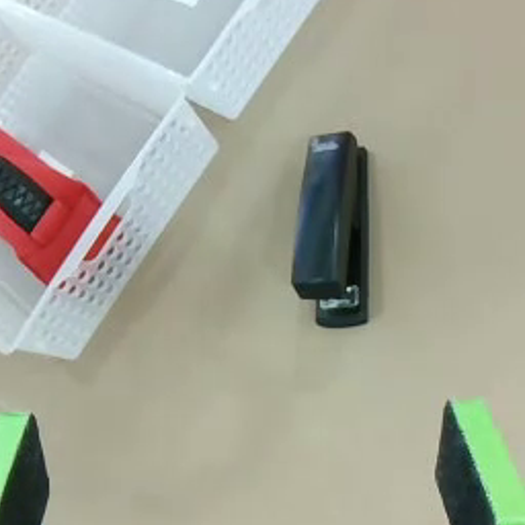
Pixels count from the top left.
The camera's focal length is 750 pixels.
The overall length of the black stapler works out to 118 millimeters.
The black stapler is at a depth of 417 millimeters.
